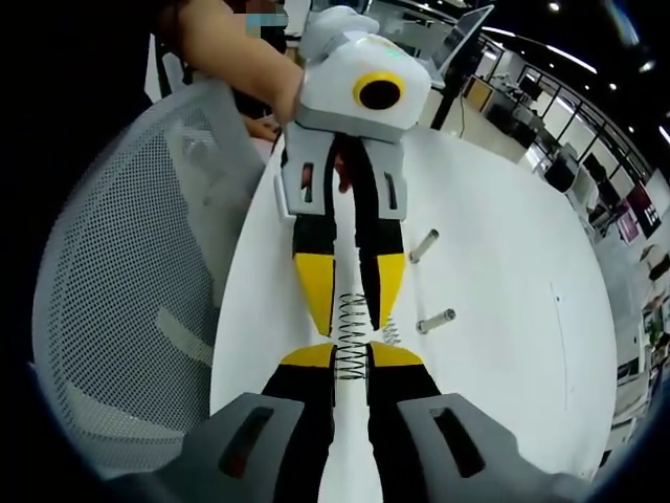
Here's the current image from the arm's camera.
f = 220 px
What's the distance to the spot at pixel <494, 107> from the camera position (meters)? about 3.079m
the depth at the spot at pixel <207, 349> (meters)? about 0.200m
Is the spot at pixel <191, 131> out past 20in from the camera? no
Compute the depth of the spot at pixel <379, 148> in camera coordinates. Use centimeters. about 14.3cm
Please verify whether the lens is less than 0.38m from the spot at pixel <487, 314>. yes
